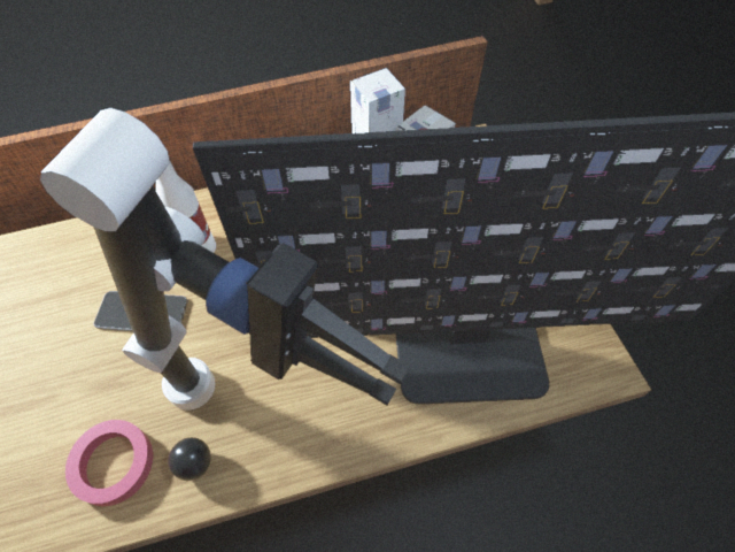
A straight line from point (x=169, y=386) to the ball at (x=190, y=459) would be 122 millimeters long.
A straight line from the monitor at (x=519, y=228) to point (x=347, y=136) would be 223 millimeters long.
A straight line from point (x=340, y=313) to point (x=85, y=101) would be 1944 millimeters long.
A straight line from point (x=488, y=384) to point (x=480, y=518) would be 644 millimeters long.
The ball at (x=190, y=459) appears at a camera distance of 683 millimeters.
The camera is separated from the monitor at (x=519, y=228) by 561 millimeters.
